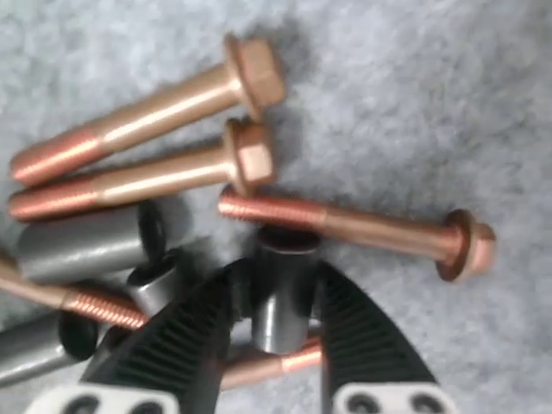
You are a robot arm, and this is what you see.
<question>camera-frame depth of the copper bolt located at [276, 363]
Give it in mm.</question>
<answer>Maybe 124 mm.</answer>
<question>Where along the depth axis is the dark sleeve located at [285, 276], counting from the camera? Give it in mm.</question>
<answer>I'd say 99 mm.</answer>
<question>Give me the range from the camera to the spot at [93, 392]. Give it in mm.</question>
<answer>Close to 73 mm.</answer>
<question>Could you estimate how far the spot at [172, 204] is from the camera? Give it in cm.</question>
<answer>About 11.2 cm from the camera.</answer>
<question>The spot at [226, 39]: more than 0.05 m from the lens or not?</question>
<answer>yep</answer>
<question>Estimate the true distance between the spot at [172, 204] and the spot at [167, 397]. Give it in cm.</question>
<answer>It's about 5.4 cm.</answer>
